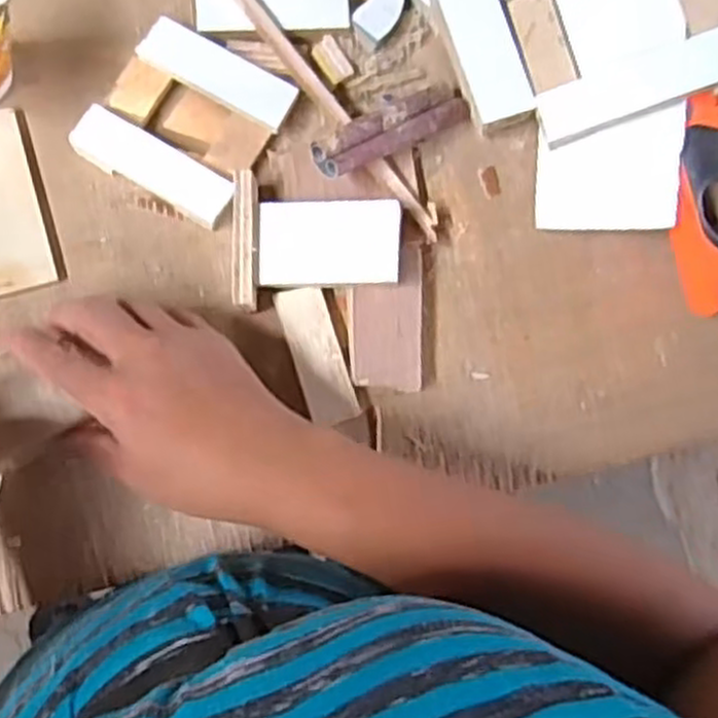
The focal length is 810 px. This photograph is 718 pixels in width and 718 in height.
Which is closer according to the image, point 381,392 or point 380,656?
point 380,656

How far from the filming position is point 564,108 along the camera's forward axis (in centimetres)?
45.5

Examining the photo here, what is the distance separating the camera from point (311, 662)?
0.266 meters

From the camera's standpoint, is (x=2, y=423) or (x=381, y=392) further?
(x=381, y=392)

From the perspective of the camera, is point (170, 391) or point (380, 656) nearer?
point (380, 656)

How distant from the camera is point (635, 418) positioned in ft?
1.569

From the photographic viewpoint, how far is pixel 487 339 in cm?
46.6

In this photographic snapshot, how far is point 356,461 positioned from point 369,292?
0.110 metres

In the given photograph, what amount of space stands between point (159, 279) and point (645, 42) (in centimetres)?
29.0

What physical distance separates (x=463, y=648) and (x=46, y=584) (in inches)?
9.50

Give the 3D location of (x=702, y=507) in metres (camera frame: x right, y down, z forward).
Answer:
(0.518, 0.227, 1.335)

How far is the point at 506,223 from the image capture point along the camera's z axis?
476 mm

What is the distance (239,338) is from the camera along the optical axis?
17.28 inches

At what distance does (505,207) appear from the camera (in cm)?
47.7

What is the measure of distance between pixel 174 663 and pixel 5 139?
289mm

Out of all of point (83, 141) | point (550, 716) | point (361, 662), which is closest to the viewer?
point (550, 716)

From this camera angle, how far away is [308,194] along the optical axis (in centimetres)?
44.5

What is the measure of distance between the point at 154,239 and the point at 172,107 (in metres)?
0.077

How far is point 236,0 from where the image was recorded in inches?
17.15

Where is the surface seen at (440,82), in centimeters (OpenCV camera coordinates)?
(4.4, -15.6, 46.2)

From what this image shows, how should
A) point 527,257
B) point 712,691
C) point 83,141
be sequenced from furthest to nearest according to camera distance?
point 527,257, point 83,141, point 712,691

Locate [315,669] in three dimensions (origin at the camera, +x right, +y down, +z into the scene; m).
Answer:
(-0.015, 0.100, 0.263)

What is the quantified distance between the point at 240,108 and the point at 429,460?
0.222m
